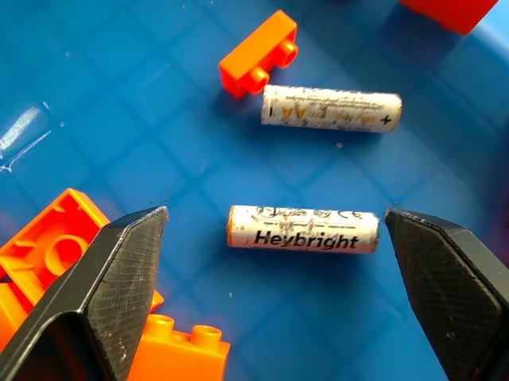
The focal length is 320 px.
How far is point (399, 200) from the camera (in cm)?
11.0
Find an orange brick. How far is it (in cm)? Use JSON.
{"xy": [258, 54], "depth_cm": 10.9}
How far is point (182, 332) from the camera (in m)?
0.103
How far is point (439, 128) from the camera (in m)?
0.115
